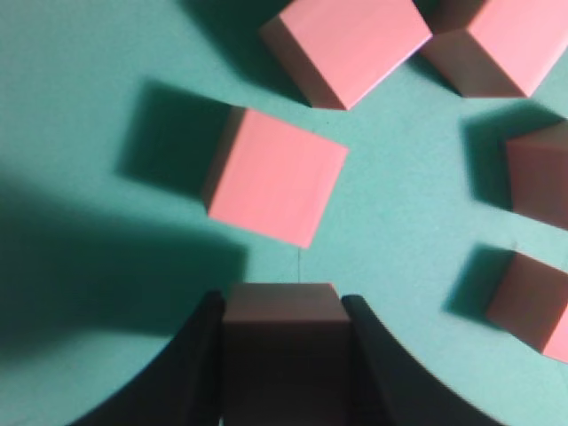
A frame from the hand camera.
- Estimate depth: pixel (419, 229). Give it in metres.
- ~0.163 m
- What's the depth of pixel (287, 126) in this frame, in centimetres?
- ~11.1 cm
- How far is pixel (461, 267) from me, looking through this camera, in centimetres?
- ~17.1 cm
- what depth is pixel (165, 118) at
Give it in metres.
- ~0.132 m
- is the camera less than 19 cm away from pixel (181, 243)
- yep
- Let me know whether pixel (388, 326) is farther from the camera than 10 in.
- nope
